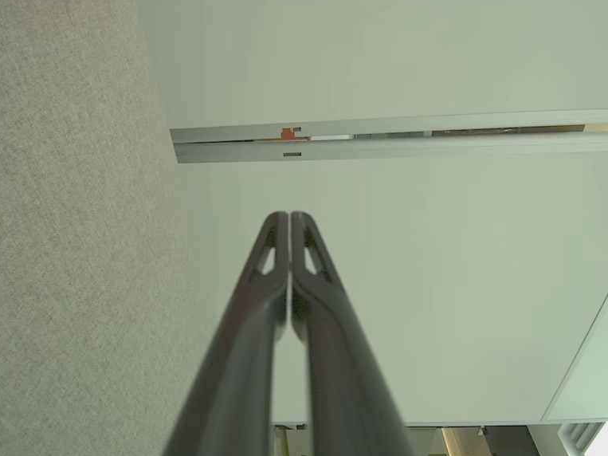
Find the depth of the point at (112, 123).
Roughly 26.9 cm
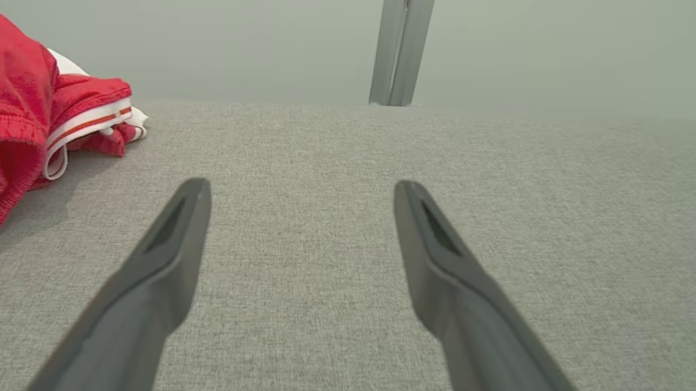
Find the depth of the point at (605, 86).
Roughly 82.0 cm
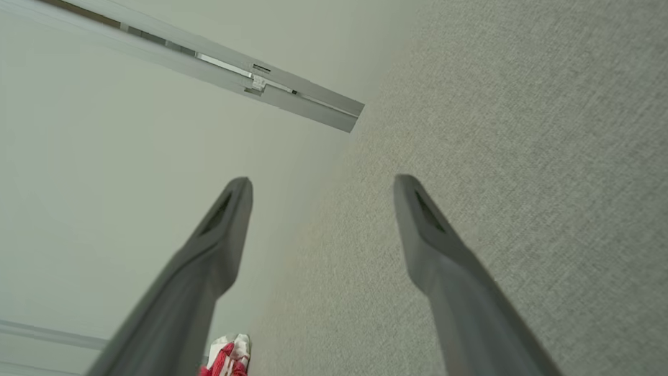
Find the depth of the point at (160, 140).
Roughly 75.0 cm
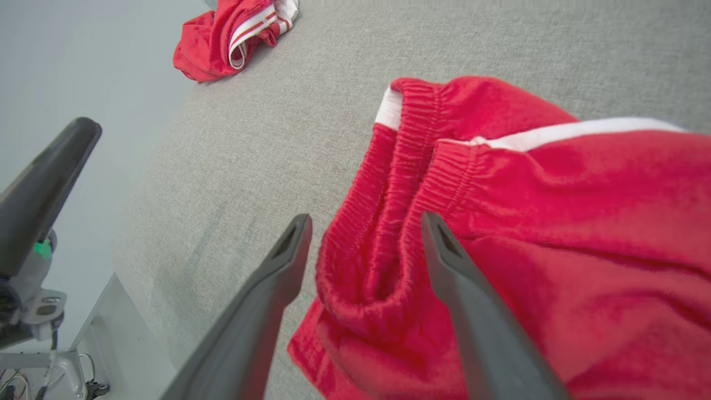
Find the depth of the point at (288, 151).
Roughly 23.3 cm
